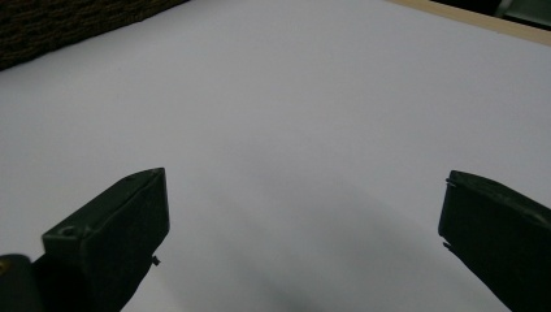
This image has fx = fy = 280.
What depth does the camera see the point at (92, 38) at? Its depth is about 33.6 cm.
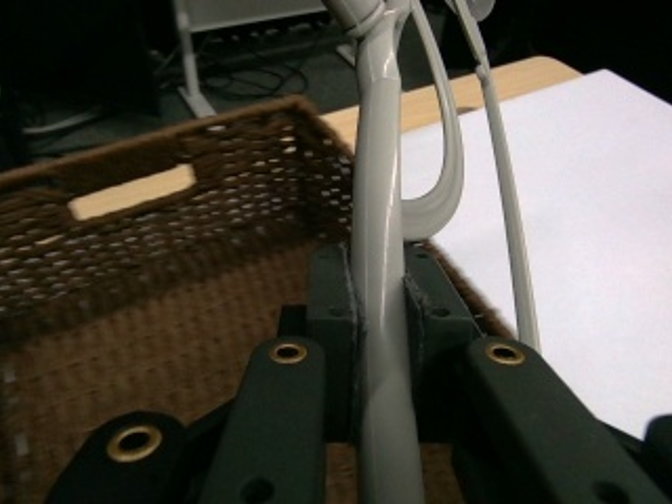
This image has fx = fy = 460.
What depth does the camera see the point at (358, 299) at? Its depth is about 9.2 cm.
